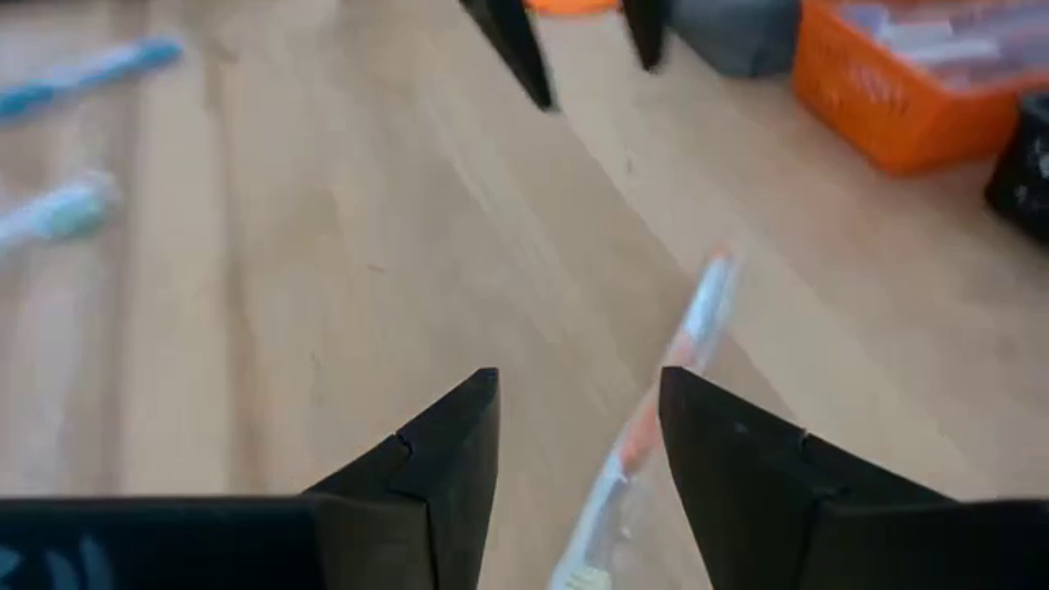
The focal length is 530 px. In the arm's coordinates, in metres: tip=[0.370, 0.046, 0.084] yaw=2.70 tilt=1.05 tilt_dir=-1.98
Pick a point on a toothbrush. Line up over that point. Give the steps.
Toothbrush: pixel (136, 58)
Going straight down, the gripper lands at: (573, 523)
Offset right in the picture: about -0.281 m
Offset up in the picture: about 0.297 m
Picture right, in the arm's axes = (cos(yaw), sin(yaw)) = (cos(2.70), sin(2.70)) = (-0.904, 0.427)
Picture up, in the arm's axes = (-sin(yaw), cos(yaw)) = (-0.427, -0.904)
Move = offset right * picture right + offset up * picture up = -0.281 * (-0.904, 0.427) + 0.297 * (-0.427, -0.904) = (0.127, -0.388) m
Goal = tip + move = (0.370, 0.046) + (0.127, -0.388) = (0.497, -0.342) m
Distance to move = sqrt(0.127^2 + (-0.388)^2) = 0.408 m
Lined up before moving (within 0.02 m)? 0.408 >= 0.02, so no
